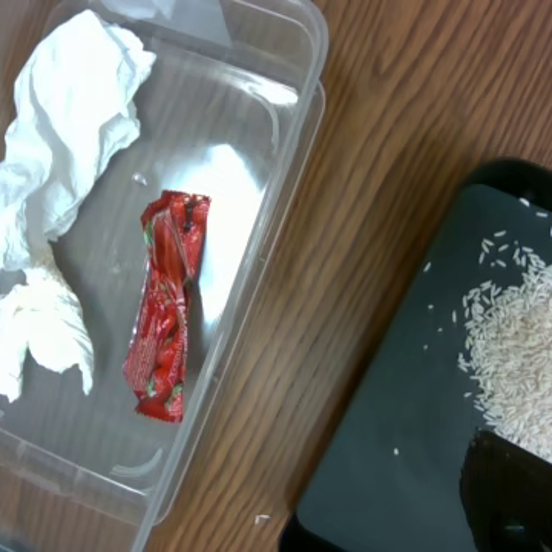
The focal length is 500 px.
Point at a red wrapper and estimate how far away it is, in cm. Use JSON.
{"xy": [175, 215], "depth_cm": 30.7}
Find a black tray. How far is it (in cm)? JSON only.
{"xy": [381, 503], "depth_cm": 32.0}
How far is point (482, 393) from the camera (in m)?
0.302
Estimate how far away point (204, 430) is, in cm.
34.1
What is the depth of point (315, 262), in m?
0.317
